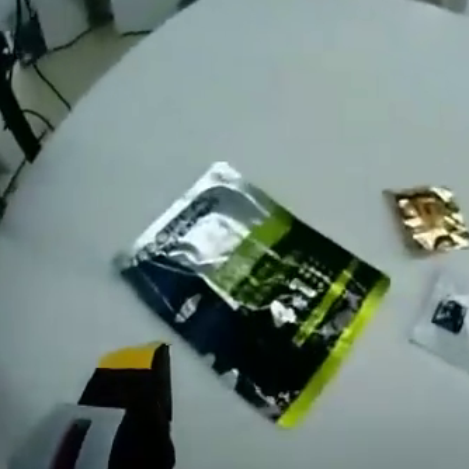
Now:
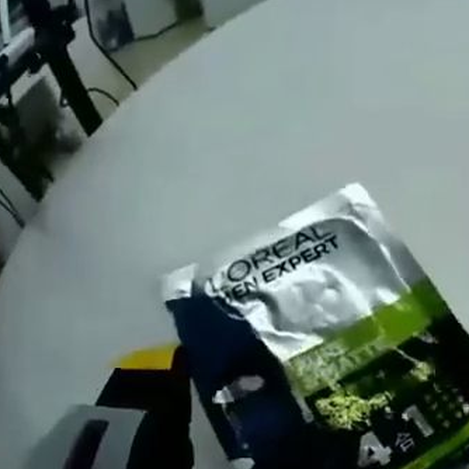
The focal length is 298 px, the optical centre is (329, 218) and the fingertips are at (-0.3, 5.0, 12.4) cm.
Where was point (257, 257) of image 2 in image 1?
[172, 225]
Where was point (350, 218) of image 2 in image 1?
[222, 184]
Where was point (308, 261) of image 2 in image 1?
[203, 216]
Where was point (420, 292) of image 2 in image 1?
[276, 214]
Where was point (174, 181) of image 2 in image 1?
[115, 183]
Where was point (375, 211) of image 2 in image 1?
[236, 175]
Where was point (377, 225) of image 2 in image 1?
[240, 183]
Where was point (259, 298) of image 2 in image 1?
[180, 248]
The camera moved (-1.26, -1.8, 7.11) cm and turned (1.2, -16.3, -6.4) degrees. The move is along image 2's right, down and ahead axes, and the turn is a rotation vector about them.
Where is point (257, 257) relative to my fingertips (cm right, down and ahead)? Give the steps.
Same point in image 1: (172, 225)
Lens distortion: large, but it has little effect on this depth
Corrected for the turn = (172, 225) rotated by (-1.2, 16.3, 6.4) degrees = (268, 219)
Shift in y = 219 - 257 = -38 px
Pixels from centre = 219 - 218 = 1 px
Depth = (focal length × move down - pixels from centre × move ahead) / shift = (298 × (-1.8) - 1 × 7.11) / (-38) = (-536.4 - 7.11) / (-38) = -543.51 / (-38) = 14.3 cm
Right of the camera = (x - centre x) × depth / focal length = (257 - 329) × 14.3 / 298 = -3.5 cm
Down from the camera = (y - centre y) × depth / focal length = (257 - 218) × 14.3 / 298 = 1.9 cm
Offset = (right, down, depth) - fingertips = (-3.5, 1.9, 14.3) - (-0.3, 5.0, 12.4) = (-3.2, -3.1, 1.9) cm
Would closing now pinch that exact spot? no
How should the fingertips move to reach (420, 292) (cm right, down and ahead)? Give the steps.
Same point in image 1: (276, 214)
Lens distortion: too large to triangulate
Estimated depth ≈ 13.0 cm
Right of the camera ≈ 4.2 cm
Down from the camera ≈ 3.4 cm
Offset = (right, down, depth) - fingertips = (4.2, 3.4, 13.0) - (-0.3, 5.0, 12.4) = (4.5, -1.6, 0.6) cm
Would closing now pinch that exact spot? maybe
